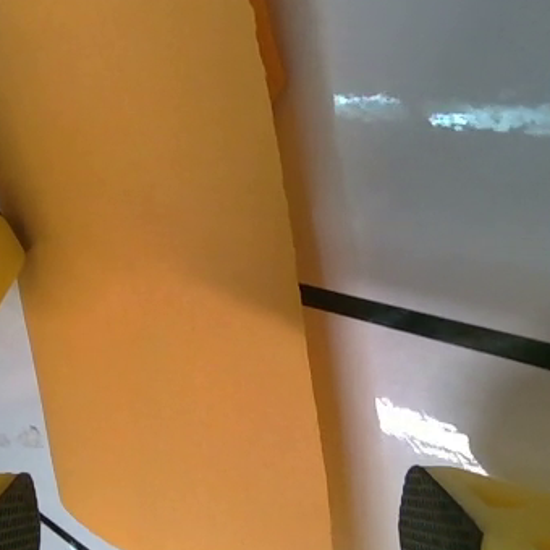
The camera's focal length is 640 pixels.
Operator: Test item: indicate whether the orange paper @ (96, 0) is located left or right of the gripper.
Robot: left
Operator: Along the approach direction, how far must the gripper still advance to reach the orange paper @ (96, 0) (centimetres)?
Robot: 7.2
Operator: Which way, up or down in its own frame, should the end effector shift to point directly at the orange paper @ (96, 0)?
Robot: up
